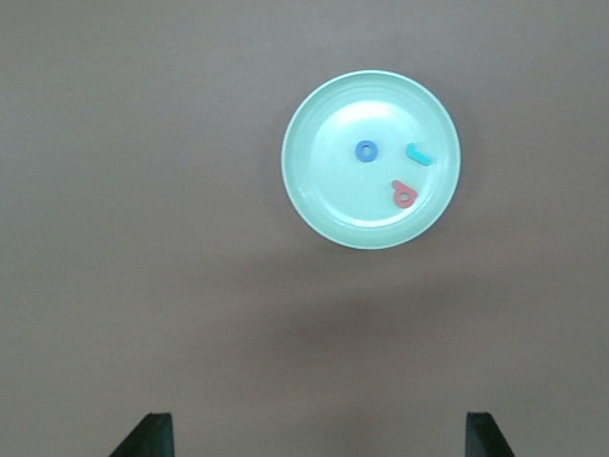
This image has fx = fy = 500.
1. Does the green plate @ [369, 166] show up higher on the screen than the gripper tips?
yes
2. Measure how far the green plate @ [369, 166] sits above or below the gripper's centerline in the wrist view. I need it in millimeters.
107 up
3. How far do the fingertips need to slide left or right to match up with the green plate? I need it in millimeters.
29 right
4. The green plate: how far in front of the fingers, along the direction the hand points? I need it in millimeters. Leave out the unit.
419
